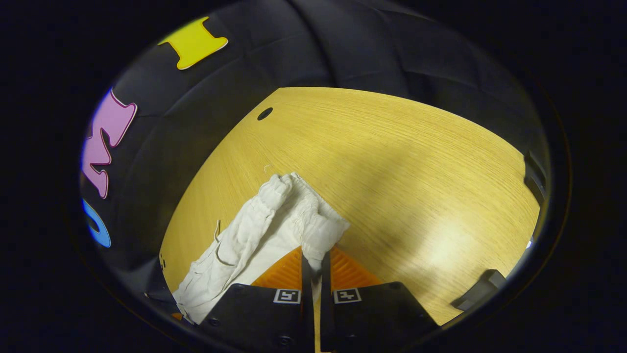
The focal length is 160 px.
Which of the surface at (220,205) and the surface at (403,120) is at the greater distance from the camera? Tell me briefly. The surface at (220,205).
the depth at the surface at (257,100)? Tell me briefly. Its depth is about 46.8 centimeters.
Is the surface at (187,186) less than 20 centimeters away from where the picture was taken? No.
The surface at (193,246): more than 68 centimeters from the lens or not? No.
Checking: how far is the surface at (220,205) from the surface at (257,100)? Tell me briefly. About 42.7 centimeters, straight-line.
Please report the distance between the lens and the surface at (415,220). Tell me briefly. About 12.5 centimeters.
